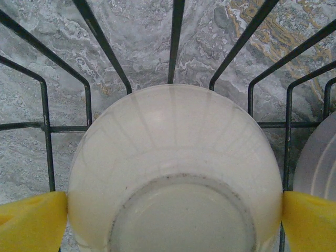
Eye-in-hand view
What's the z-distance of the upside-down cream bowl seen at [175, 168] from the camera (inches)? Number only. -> 2.7
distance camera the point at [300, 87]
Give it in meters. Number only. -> 0.153
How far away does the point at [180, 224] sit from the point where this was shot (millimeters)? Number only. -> 71
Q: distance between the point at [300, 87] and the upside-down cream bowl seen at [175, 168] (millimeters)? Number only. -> 134
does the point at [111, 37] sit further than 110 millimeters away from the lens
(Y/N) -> Y
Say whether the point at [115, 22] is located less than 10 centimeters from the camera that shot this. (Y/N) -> N
